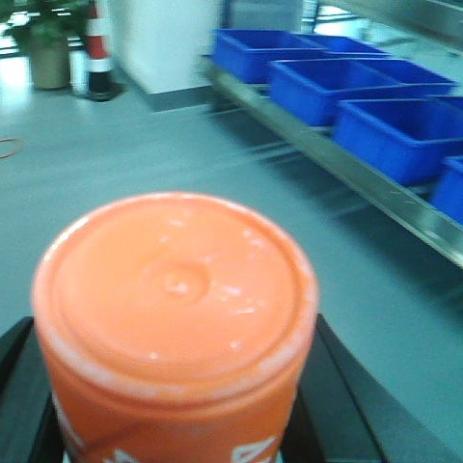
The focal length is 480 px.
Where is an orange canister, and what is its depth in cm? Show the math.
Location: (174, 299)
Opposite edges: (36, 327), (313, 327)
Apparent size = 313 − 36 = 277 px
Physical size ≈ 5.0 cm
Distance from the camera = focal length × physical size / apparent size = 480 × 5.0 / 277 = 8.7 cm
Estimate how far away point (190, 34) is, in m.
2.405
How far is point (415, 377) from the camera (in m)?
1.346
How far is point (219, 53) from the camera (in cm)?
225.2
